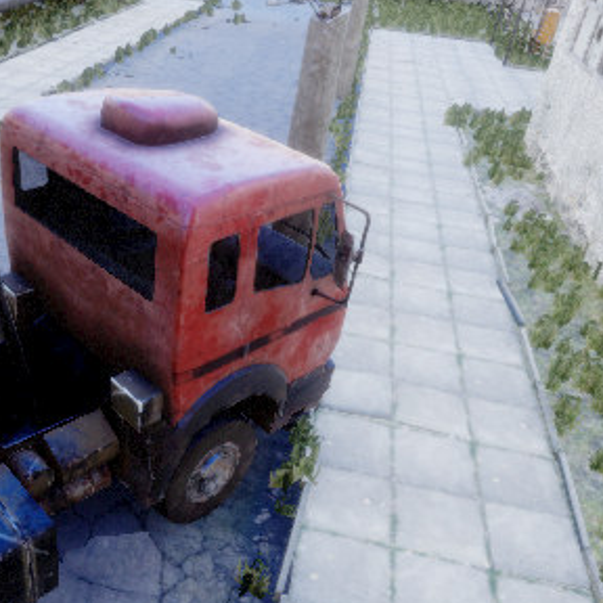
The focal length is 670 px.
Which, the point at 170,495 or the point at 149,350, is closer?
the point at 149,350

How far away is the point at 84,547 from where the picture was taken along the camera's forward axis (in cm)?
629

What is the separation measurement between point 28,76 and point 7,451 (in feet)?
61.5

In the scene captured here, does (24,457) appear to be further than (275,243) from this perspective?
No

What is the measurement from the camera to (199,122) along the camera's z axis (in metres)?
5.83

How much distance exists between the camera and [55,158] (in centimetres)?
566

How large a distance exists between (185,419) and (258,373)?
0.86 m

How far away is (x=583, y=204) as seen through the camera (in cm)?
1521

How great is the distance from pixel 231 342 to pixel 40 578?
2450 mm

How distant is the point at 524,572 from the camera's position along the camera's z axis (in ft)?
23.7

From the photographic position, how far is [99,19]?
1171 inches

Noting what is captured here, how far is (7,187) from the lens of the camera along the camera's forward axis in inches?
250

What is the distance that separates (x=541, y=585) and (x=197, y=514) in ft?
11.7

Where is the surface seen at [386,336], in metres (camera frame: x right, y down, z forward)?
(1.23, 0.56, 10.78)

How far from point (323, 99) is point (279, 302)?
2.46 metres

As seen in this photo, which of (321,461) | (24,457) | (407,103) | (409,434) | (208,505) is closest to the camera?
(24,457)

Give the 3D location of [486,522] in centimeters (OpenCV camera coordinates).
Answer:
(198, 247, 774)

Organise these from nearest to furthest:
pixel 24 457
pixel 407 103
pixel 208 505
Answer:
pixel 24 457, pixel 208 505, pixel 407 103

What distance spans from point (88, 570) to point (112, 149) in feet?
13.0

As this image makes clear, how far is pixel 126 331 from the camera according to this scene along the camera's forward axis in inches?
223

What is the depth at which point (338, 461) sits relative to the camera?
8142 mm

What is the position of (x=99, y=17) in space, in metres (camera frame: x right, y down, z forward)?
(-9.31, -12.80, 29.83)

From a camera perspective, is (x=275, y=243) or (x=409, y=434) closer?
(x=275, y=243)
